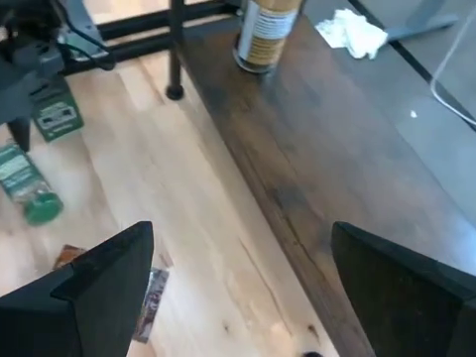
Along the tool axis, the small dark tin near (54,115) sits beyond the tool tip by 32.3 centimeters.
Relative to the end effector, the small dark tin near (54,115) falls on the left.
